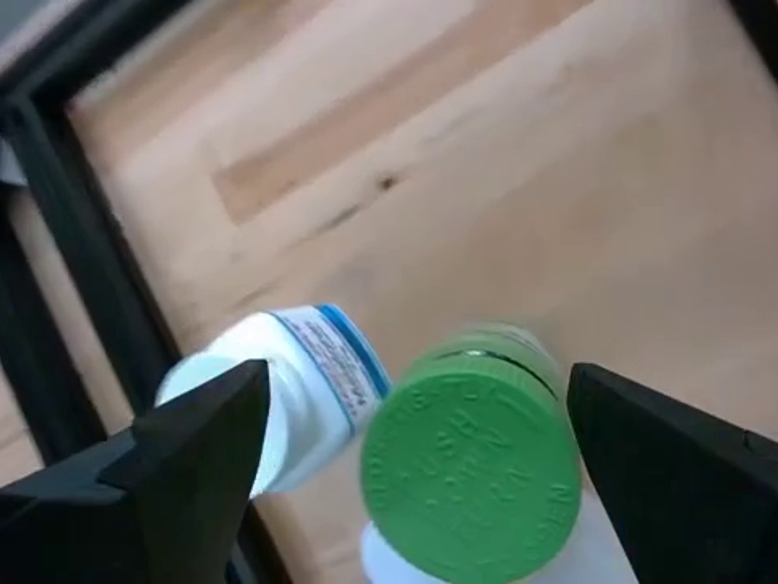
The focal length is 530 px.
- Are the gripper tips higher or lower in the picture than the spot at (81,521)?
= higher
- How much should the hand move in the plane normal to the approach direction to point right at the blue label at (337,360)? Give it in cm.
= left: 2.5, then down: 2.2
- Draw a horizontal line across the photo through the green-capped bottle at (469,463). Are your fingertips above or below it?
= above
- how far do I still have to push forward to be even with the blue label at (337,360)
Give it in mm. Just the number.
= 56
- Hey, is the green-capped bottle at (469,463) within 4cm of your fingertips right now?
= yes
